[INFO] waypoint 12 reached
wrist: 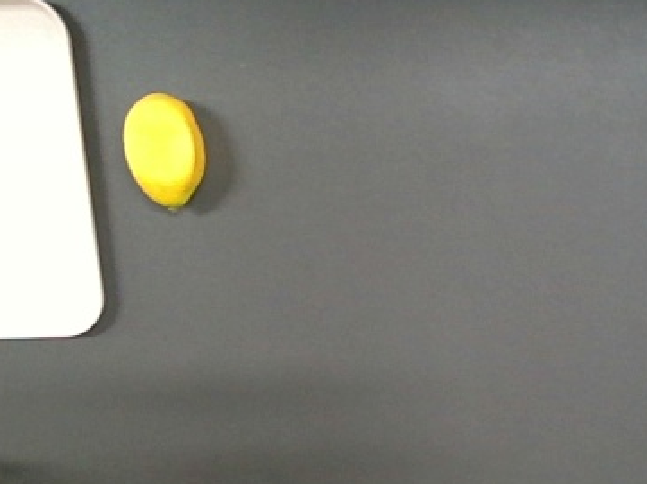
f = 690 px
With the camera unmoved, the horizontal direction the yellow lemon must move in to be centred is right.
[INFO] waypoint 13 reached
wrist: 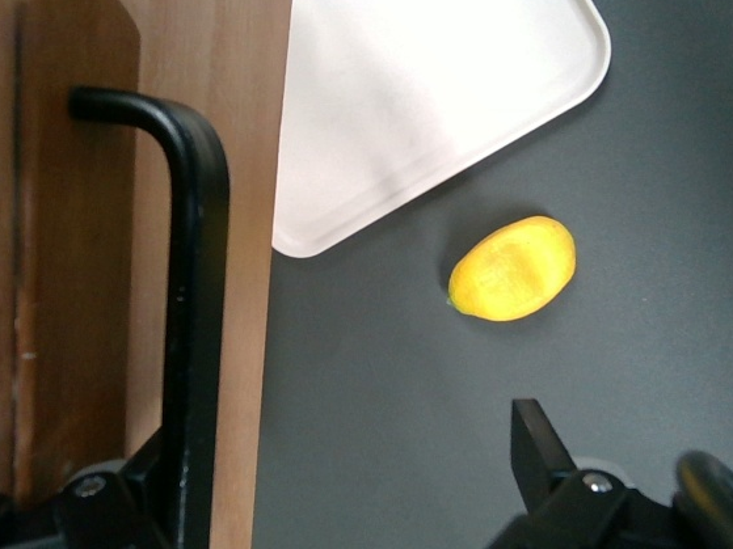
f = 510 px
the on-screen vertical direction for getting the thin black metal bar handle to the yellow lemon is down
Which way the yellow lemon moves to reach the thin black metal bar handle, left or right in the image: left.
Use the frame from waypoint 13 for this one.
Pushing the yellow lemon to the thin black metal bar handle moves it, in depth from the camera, closer
